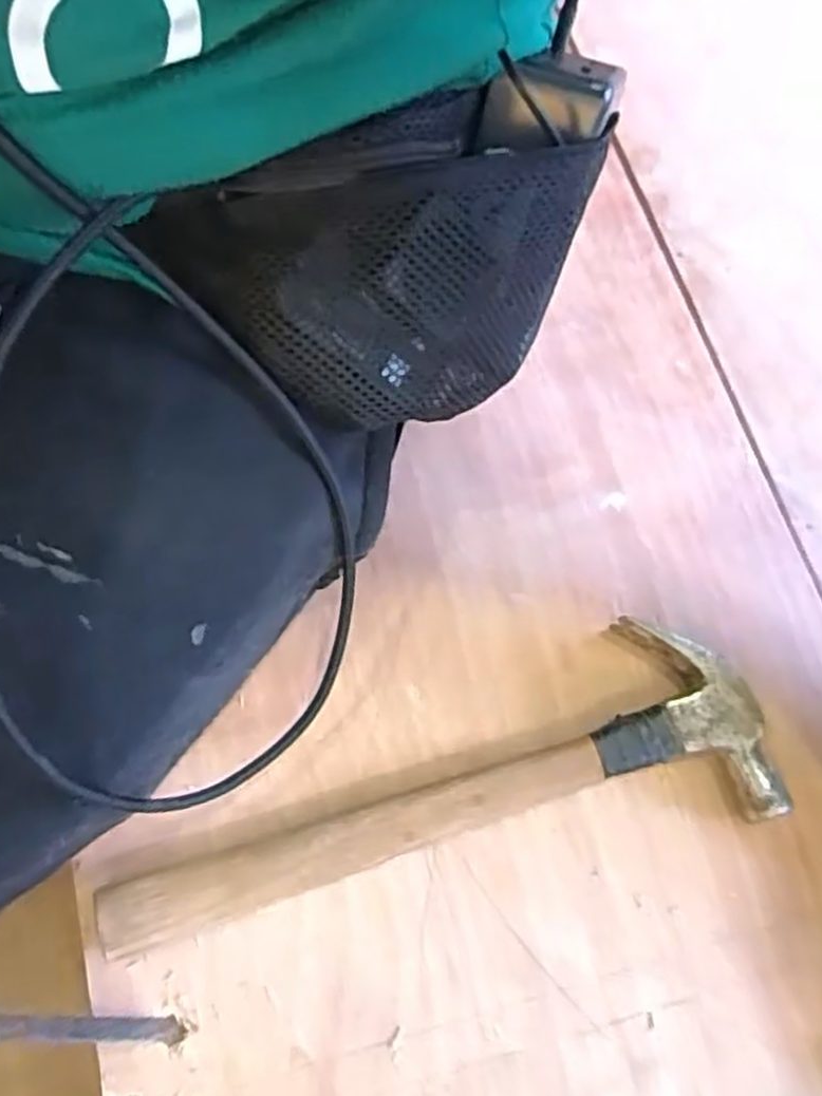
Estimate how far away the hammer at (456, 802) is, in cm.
37.7
